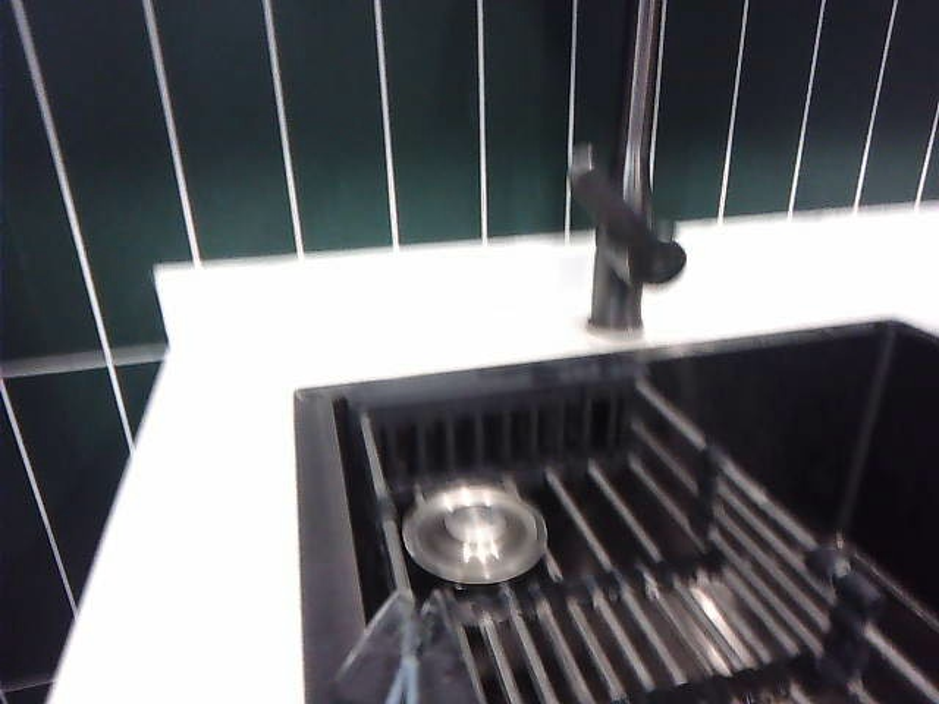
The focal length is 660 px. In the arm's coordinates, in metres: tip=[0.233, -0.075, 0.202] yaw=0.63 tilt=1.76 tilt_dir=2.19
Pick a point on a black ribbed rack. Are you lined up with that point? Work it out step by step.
Black ribbed rack: at (644, 558)
Spot straight below the gripper: below the image
Offset right in the image ≈ 0.101 m
Offset up in the image ≈ 0.279 m
Image right, in the arm's axes = (cos(yaw), sin(yaw)) = (cos(0.63), sin(0.63)) = (0.808, 0.589)
Image up, in the arm's axes = (-sin(yaw), cos(yaw)) = (-0.589, 0.808)
Move = offset right × image right + offset up × image up = 0.101 × (0.808, 0.589) + 0.279 × (-0.589, 0.808) = (-0.083, 0.285) m
Goal = tip + move = (0.233, -0.075) + (-0.083, 0.285) = (0.150, 0.210) m
Length of the move = √((-0.083)² + 0.285²) = 0.297 m
Lined up (within 0.02 m)? 0.297 ≥ 0.02, so no
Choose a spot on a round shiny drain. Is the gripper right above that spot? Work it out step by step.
Round shiny drain: at (474, 531)
Spot straight below the gripper: below the image
Offset right in the image ≈ -0.004 m
Offset up in the image ≈ 0.263 m
Image right, in the arm's axes = (cos(yaw), sin(yaw)) = (cos(0.63), sin(0.63)) = (0.808, 0.589)
Image up, in the arm's axes = (-sin(yaw), cos(yaw)) = (-0.589, 0.808)
Move = offset right × image right + offset up × image up = -0.004 × (0.808, 0.589) + 0.263 × (-0.589, 0.808) = (-0.158, 0.210) m
Goal = tip + move = (0.233, -0.075) + (-0.158, 0.210) = (0.075, 0.135) m
Length of the move = √((-0.158)² + 0.210²) = 0.263 m
Lined up (within 0.02 m)? 0.263 ≥ 0.02, so no
